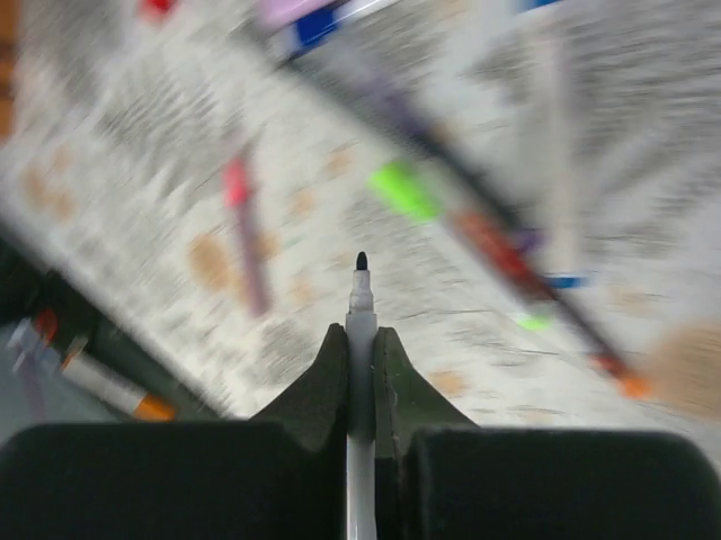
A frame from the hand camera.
### Which is farther from the spot the photo was taken from, pixel (223,477) or pixel (560,390)? Tell me briefly.
Between pixel (223,477) and pixel (560,390), the more distant from the lens is pixel (560,390).

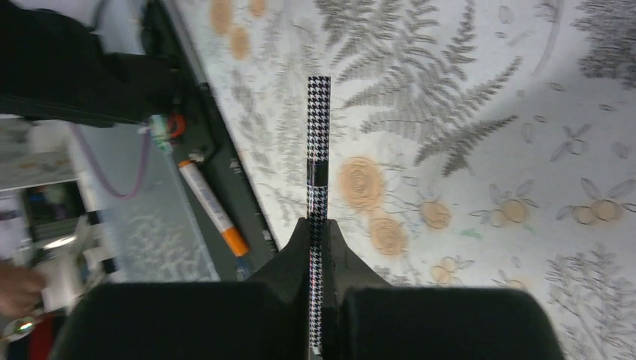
### Which is farther from the spot the photo was taken from, pixel (610,249) or pixel (394,162)? Tell me briefly.
Between pixel (610,249) and pixel (394,162), the more distant from the lens is pixel (394,162).

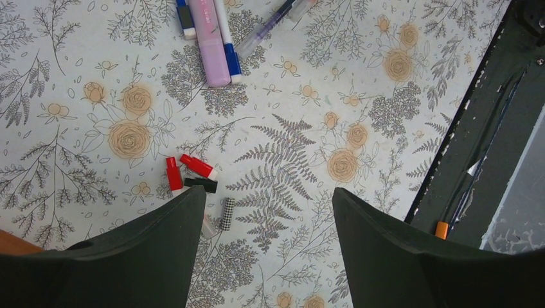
### Which is farther from the spot the photo was taken from, pixel (346,20) or pixel (73,40)? Tell me briefly.
Between pixel (346,20) and pixel (73,40), the more distant from the lens is pixel (346,20).

